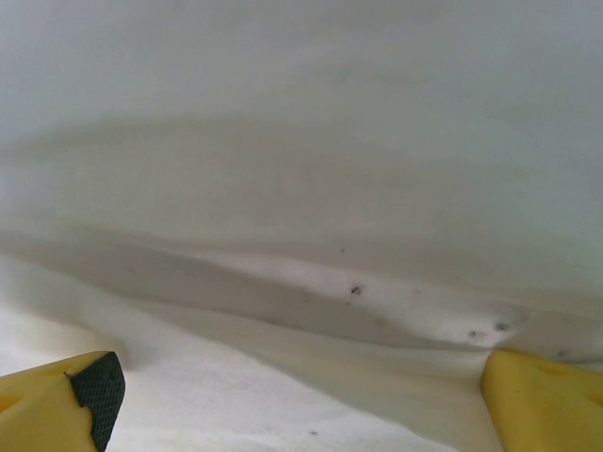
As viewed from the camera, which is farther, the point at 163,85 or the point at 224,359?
the point at 224,359

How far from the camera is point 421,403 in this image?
0.10m

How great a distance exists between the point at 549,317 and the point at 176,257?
84mm

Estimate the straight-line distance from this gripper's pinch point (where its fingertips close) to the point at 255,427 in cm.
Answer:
2.9

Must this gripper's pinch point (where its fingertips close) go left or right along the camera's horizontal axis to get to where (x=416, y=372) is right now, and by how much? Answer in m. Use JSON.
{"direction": "right", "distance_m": 0.028}

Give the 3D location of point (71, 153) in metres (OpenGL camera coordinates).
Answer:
(-0.047, 0.015, -0.074)

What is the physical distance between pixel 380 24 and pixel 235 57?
0.03m

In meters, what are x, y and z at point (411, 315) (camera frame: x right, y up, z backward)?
(0.025, -0.020, -0.085)

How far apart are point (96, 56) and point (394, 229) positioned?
0.07 m

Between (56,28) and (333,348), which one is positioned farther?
(333,348)

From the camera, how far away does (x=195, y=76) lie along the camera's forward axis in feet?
0.22

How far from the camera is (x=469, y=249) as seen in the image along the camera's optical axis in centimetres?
7.6

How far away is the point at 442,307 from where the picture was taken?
3.27 inches

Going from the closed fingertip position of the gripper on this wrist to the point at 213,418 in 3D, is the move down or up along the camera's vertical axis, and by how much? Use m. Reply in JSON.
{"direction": "down", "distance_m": 0.019}

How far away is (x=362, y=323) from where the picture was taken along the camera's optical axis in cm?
8.6

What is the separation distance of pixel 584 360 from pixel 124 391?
0.11m

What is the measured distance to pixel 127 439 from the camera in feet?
0.37

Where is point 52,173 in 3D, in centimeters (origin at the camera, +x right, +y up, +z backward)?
(-5.2, 1.2, -7.6)

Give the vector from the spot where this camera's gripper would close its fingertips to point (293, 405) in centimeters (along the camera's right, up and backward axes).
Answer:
(-0.3, -1.3, -0.8)

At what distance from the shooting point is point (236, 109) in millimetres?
68

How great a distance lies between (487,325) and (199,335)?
69 millimetres

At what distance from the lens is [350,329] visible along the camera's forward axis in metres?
0.09

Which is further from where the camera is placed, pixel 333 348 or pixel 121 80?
pixel 333 348

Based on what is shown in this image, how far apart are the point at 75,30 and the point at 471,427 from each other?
12.6 cm

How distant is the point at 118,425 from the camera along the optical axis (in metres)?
0.11
